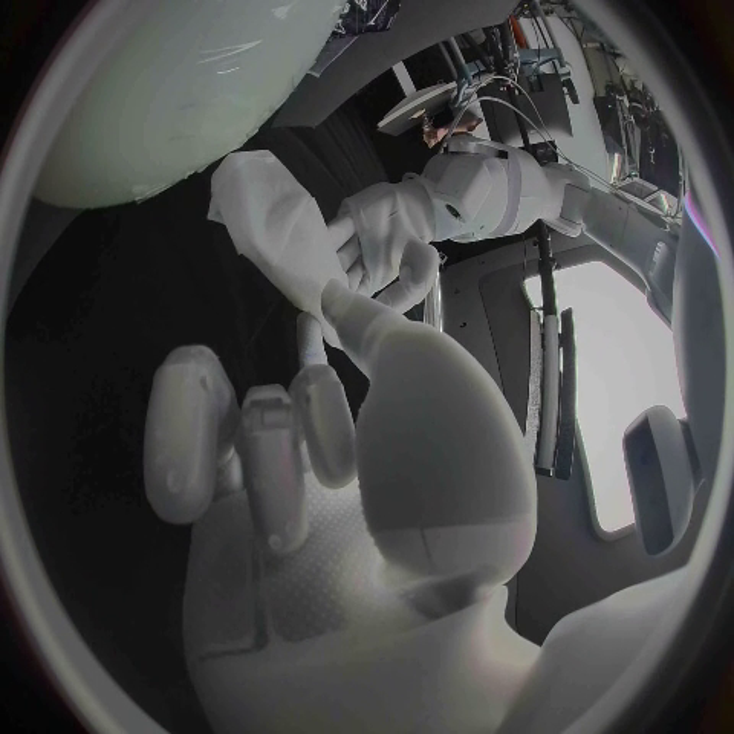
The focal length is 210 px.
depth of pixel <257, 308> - 603 millimeters
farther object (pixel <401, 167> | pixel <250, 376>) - Pixel <401, 167>
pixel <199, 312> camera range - 436 millimeters
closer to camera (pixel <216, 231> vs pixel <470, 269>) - Pixel <216, 231>
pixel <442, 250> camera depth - 2763 millimeters
